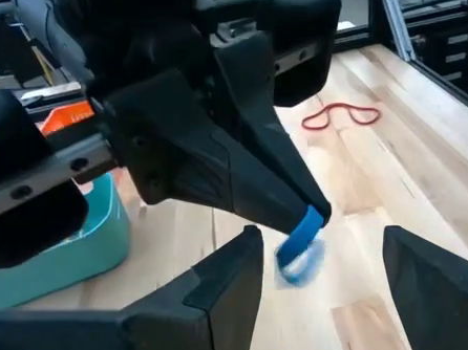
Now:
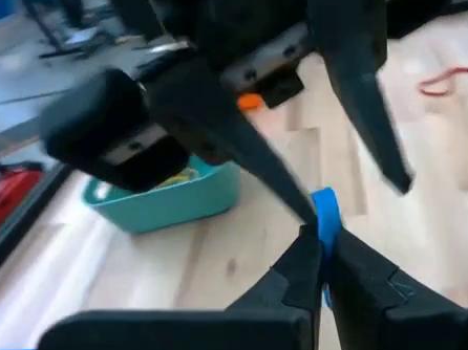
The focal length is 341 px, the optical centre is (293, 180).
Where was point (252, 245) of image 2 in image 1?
hidden
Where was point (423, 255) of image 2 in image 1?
[313, 279]
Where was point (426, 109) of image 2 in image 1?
[308, 142]
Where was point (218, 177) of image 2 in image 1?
[107, 229]
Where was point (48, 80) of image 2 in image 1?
out of view
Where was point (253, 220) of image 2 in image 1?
[147, 271]
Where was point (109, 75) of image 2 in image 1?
moved
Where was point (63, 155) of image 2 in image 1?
moved
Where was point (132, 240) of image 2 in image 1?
hidden
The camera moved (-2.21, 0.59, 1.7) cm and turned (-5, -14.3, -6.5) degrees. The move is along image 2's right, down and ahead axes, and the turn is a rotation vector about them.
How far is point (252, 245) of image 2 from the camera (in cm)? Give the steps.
Same point in image 1: hidden, so can't triangulate
Estimated depth: about 32.0 cm
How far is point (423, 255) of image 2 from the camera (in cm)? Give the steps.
Same point in image 1: (313, 279)
Lens distortion: small
Without the rotation = (313, 279) rotated by (5, 14.3, 6.5) degrees = (390, 257)
Disparity in x = 390 - 423 = -33 px
Pixels from centre = 390 - 293 = 97 px
Depth = (focal length * move right - pixels from centre * move ahead) / disparity = (341 * (-2.21) - 97 * 1.7) / (-33) = (-753.61 - 164.9) / (-33) = -918.51 / (-33) = 27.8 cm
